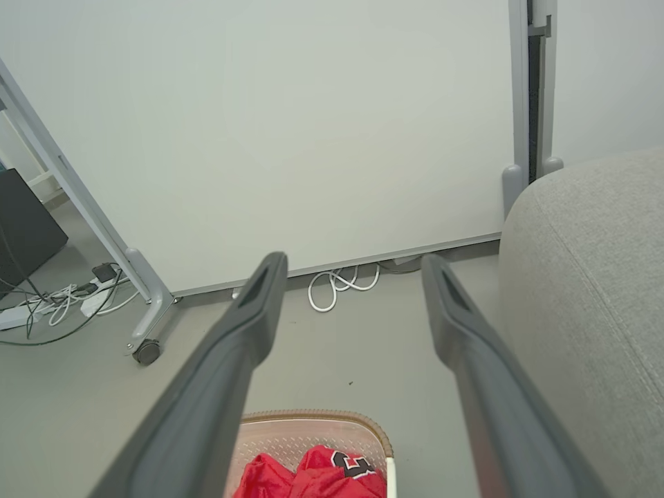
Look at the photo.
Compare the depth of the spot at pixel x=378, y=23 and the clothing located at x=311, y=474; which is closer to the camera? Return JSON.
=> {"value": "clothing located at x=311, y=474"}
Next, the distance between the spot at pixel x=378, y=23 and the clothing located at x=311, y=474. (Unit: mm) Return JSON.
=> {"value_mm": 684}
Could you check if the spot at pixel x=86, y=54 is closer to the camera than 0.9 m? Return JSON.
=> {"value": true}
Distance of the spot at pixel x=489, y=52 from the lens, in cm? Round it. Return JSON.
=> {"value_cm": 56}
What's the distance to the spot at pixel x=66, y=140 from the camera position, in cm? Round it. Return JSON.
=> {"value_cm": 76}
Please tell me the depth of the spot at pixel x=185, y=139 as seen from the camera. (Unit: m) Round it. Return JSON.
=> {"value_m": 0.72}
